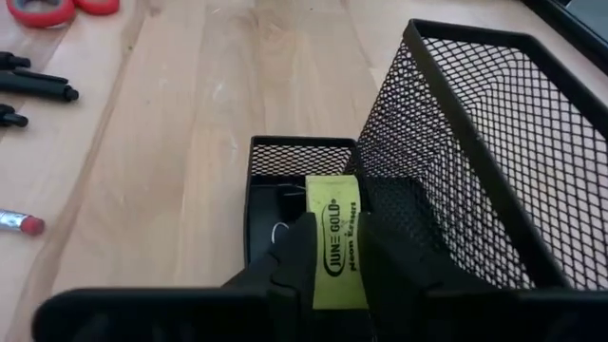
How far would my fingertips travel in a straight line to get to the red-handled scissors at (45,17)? 262 millimetres in a straight line.
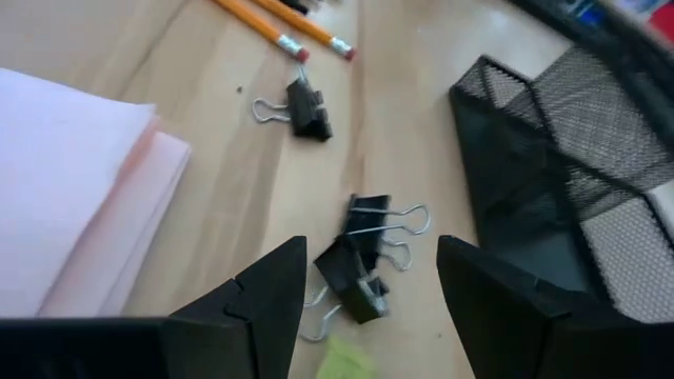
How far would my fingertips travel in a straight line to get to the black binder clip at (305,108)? 97 millimetres in a straight line.
